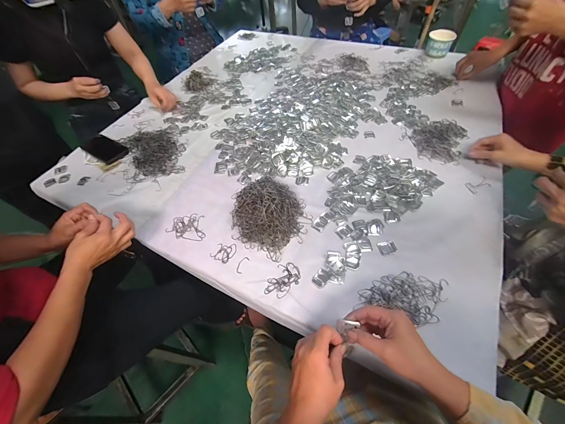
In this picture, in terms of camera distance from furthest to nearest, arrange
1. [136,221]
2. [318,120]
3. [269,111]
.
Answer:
[269,111], [318,120], [136,221]

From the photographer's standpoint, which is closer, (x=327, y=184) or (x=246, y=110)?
(x=327, y=184)

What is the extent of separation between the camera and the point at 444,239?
1.774 ft

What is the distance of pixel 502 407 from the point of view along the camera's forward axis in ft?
0.948

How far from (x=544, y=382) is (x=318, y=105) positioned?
0.854 metres

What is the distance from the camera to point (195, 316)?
35.32 inches

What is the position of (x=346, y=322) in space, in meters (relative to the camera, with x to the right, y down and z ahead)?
(0.094, 0.163, 0.368)

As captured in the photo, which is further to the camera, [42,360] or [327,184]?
[327,184]

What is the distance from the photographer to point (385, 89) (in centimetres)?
90.8

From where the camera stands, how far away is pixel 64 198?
71.7cm

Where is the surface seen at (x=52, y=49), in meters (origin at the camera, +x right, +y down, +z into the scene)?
(-0.782, -0.554, 0.854)

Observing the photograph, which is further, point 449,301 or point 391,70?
point 391,70

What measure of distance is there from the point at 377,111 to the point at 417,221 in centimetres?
43.5

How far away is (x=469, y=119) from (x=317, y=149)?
0.485 meters

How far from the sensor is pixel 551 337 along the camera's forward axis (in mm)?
477

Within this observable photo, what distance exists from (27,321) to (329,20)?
1.553 metres

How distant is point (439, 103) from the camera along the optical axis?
837 millimetres

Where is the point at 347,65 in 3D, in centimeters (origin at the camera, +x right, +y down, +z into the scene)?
(26.7, -60.4, 103.1)

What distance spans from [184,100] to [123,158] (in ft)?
1.093

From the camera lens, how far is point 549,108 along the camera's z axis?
0.724 metres

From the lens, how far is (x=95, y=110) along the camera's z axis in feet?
3.268

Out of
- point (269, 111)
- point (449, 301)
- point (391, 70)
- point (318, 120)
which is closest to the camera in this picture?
point (449, 301)

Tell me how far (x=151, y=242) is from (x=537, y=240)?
3.110ft
